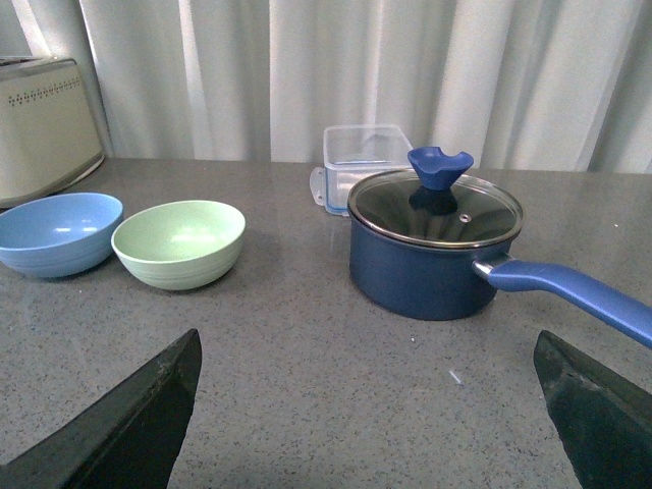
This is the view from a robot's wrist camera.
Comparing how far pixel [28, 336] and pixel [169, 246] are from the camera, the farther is pixel [169, 246].
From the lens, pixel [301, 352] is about 35.4cm away.
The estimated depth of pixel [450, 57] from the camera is 66.9cm.
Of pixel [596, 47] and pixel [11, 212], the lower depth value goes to pixel [11, 212].
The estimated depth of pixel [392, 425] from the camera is 29.2cm.
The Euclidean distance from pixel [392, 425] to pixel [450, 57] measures 60.6cm.
